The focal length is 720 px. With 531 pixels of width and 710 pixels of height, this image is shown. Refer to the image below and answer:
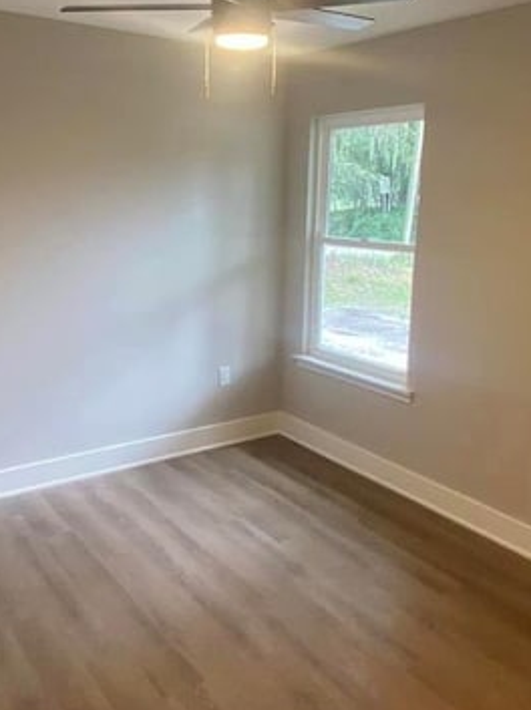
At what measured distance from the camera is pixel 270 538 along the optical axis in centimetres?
335

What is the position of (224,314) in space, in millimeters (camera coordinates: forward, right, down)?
(4331, -254, -258)

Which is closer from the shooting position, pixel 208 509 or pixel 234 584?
pixel 234 584

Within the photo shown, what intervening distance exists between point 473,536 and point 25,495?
2199 mm

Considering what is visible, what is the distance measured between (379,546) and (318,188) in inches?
81.2

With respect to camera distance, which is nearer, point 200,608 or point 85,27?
point 200,608

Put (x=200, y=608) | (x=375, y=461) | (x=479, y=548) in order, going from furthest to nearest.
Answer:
(x=375, y=461) → (x=479, y=548) → (x=200, y=608)

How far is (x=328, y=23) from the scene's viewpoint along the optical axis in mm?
2452

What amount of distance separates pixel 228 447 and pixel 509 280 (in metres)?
2.00

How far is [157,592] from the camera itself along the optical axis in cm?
290

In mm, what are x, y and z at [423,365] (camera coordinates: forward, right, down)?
(3662, 786, 35)

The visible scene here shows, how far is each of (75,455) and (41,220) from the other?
127 cm

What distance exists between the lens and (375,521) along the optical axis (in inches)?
139

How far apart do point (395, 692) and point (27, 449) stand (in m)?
2.21

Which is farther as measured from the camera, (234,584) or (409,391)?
(409,391)

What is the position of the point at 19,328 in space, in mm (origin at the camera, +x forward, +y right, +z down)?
(3584, -1239, -144)

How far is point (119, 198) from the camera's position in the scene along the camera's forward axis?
375cm

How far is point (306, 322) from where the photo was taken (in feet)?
14.5

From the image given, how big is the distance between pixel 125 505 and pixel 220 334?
1202 millimetres

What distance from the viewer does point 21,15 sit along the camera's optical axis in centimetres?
325

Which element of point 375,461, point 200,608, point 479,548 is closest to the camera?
point 200,608

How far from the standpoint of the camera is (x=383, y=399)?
3917mm

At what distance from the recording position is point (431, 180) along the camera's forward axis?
11.4ft
